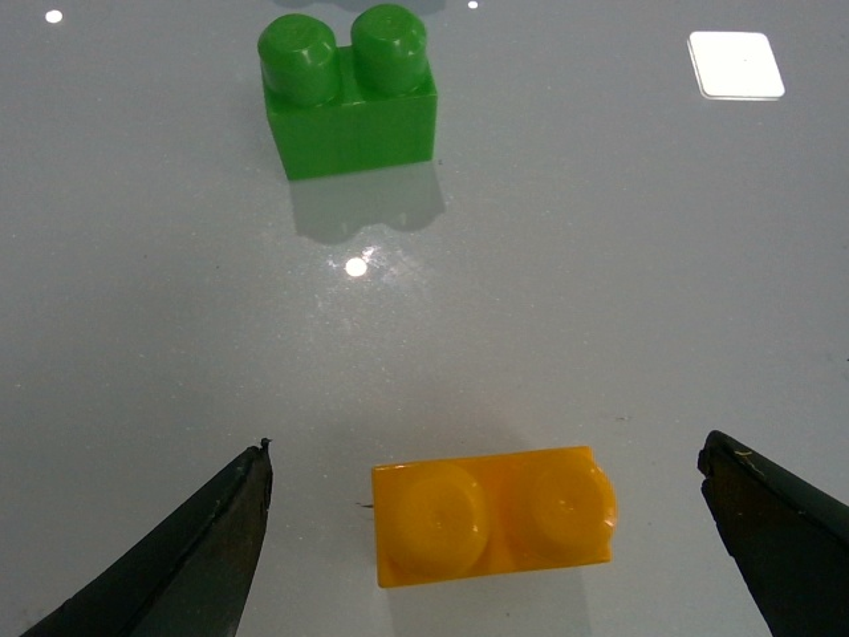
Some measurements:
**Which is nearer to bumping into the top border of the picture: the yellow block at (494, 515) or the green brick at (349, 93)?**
The green brick.

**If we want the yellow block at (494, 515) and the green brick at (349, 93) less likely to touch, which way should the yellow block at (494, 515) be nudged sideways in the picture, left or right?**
Right.

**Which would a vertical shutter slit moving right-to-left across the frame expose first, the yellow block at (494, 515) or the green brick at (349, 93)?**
The yellow block.

